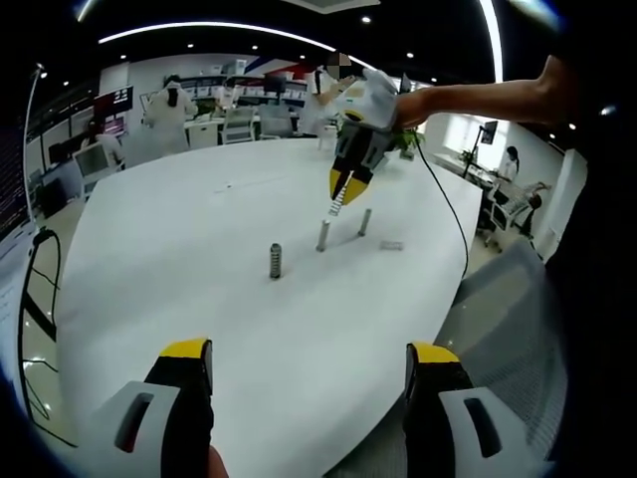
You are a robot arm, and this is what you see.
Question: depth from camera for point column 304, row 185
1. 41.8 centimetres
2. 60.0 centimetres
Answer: 2

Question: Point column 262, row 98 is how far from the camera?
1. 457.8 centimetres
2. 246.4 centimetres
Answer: 1

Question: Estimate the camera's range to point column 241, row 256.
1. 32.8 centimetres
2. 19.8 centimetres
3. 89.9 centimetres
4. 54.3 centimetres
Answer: 1

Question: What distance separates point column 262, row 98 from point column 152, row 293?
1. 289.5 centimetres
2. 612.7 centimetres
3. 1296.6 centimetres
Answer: 2

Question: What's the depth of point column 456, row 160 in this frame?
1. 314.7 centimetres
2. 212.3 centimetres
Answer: 1

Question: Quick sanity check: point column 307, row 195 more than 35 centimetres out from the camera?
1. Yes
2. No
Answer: 1

